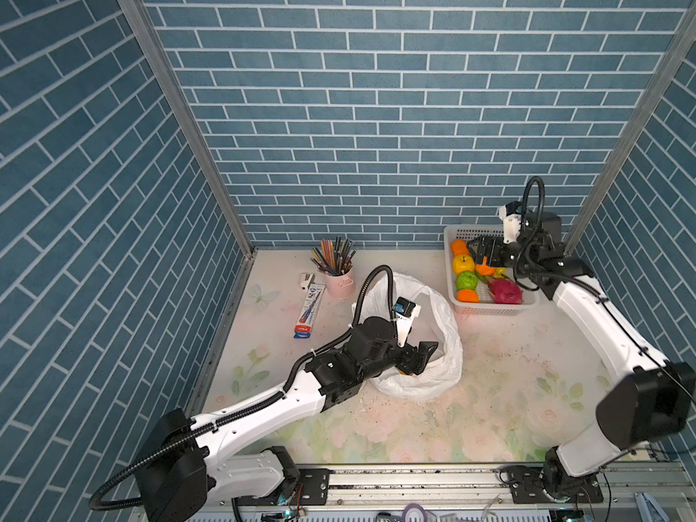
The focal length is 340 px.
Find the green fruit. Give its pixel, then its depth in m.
(467, 279), 1.061 m
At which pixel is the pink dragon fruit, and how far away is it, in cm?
(503, 291), 102.2 cm
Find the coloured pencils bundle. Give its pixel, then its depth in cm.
(328, 255), 103.0 cm
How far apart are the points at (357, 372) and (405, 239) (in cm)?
74.4
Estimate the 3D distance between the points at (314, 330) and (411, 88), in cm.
71.7
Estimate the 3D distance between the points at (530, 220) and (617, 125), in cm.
55.8
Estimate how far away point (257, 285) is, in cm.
112.5
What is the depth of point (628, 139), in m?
0.93
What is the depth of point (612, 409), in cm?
47.4
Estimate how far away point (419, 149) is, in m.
0.97
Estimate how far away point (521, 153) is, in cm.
98.2
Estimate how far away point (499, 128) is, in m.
0.93
